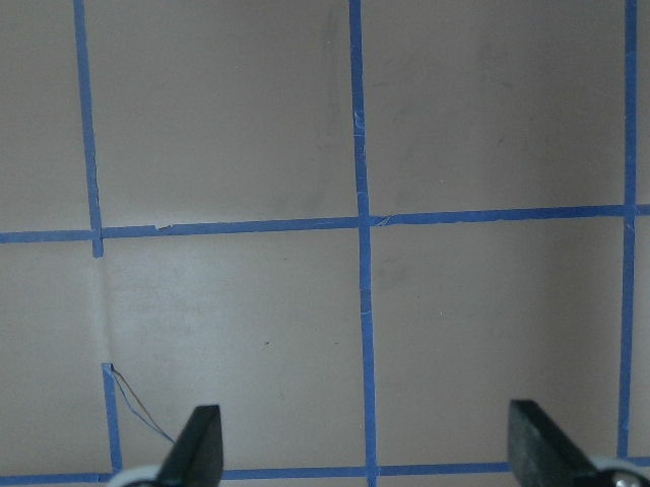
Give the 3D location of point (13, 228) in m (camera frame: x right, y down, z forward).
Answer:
(-0.290, -0.014, 0.436)

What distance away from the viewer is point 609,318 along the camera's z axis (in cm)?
43.1

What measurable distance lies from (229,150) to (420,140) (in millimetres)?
171

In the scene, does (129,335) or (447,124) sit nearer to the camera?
(447,124)

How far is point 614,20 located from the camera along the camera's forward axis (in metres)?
0.404

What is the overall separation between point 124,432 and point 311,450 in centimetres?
18.1

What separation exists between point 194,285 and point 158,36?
0.737 feet

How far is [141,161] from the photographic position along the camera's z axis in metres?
0.427

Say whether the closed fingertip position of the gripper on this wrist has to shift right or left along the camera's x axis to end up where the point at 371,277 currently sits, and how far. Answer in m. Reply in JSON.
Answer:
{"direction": "right", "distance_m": 0.029}

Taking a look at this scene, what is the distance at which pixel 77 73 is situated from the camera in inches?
16.54

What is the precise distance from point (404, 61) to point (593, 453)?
404mm

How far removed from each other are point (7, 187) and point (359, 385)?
1.223 feet

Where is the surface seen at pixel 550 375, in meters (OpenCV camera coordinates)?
(0.208, 0.123, 0.438)

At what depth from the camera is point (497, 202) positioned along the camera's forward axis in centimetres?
42.3

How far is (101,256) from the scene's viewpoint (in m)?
0.436

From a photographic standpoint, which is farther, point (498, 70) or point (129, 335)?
point (129, 335)

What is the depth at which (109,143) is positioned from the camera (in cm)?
42.6

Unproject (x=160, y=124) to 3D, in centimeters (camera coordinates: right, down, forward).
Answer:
(-14.9, -10.7, 42.3)

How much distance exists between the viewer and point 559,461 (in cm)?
11.3

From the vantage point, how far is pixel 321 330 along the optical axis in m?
0.439

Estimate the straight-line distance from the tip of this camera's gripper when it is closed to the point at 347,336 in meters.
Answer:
0.280

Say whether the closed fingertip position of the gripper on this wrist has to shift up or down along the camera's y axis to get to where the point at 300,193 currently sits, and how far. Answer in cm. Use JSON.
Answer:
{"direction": "up", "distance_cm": 10.3}

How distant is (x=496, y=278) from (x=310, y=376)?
0.637ft

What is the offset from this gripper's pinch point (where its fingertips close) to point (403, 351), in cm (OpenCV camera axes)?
(5.9, 4.3, 27.9)
